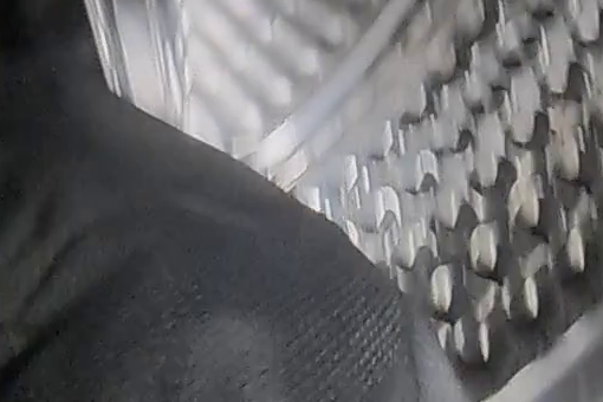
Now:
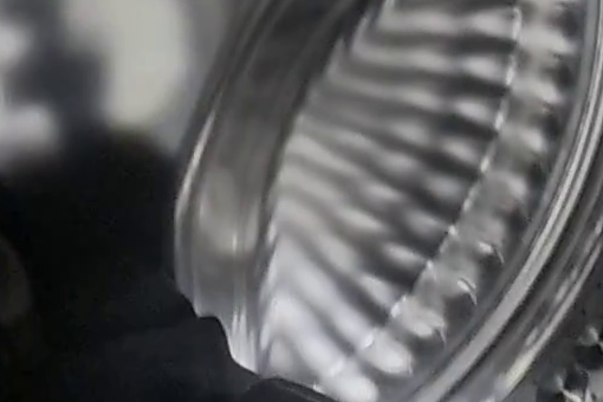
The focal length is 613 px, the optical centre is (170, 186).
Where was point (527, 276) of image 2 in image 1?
out of view
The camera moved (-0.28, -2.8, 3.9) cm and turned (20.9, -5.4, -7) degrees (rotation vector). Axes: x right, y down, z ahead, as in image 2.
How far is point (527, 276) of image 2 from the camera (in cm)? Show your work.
Match in image 1: out of view, so can't triangulate
Depth ≈ 27.1 cm
